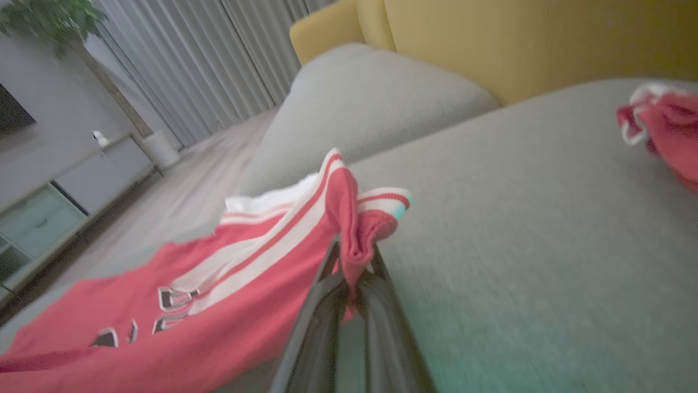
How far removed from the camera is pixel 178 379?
0.462 feet

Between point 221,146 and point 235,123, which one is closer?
point 221,146

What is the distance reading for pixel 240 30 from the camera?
2.897 metres

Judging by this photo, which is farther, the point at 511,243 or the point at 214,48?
the point at 214,48

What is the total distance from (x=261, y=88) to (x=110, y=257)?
251.8 cm

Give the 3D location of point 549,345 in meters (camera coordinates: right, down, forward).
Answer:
(0.088, 0.056, 0.115)

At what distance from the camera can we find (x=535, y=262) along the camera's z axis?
0.146 metres

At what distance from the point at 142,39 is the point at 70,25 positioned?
713 mm

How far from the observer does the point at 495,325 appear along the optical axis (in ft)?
0.424

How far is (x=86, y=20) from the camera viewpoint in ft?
7.352

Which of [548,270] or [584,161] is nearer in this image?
[548,270]

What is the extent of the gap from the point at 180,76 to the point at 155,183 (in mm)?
1428

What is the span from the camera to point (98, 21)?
2.399 meters

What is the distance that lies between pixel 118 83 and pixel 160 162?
929 millimetres

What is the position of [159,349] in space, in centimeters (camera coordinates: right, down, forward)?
(-10.6, 7.3, 14.6)

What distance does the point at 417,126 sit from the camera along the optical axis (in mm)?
475

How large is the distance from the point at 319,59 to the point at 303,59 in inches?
25.51

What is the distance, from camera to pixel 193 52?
2969 millimetres

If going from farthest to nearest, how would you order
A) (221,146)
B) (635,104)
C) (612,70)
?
(221,146)
(612,70)
(635,104)

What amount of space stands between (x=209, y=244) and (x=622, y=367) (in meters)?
0.307

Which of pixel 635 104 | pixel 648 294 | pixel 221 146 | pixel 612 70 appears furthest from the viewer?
pixel 221 146

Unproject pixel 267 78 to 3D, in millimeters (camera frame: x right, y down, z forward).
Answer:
(-978, -1667, 3178)

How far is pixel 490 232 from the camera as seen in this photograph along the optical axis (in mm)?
171
